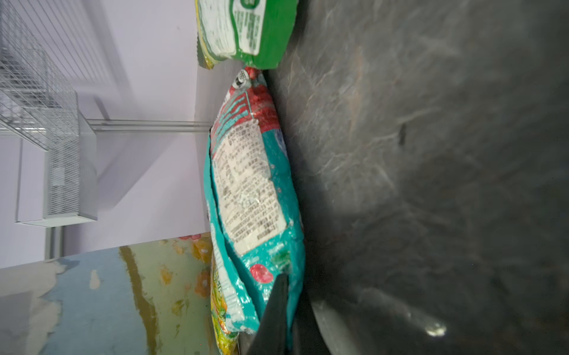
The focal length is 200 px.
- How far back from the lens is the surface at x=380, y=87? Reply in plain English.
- The range from the camera to the surface at x=380, y=87 is 6.0 centimetres.
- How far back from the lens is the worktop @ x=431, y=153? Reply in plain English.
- The range from the camera to the worktop @ x=431, y=153 is 5.0 centimetres.
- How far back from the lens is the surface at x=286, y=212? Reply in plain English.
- The range from the camera to the surface at x=286, y=212 is 8.4 centimetres.
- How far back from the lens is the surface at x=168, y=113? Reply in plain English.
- The range from the camera to the surface at x=168, y=113 is 69.2 centimetres.
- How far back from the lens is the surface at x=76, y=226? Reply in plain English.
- The range from the camera to the surface at x=76, y=226 is 58.1 centimetres.
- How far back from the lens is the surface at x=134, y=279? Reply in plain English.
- The range from the camera to the surface at x=134, y=279 is 23.1 centimetres.
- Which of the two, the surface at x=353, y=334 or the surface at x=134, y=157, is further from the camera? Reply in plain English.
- For the surface at x=353, y=334 versus the surface at x=134, y=157, the deeper object is the surface at x=134, y=157.
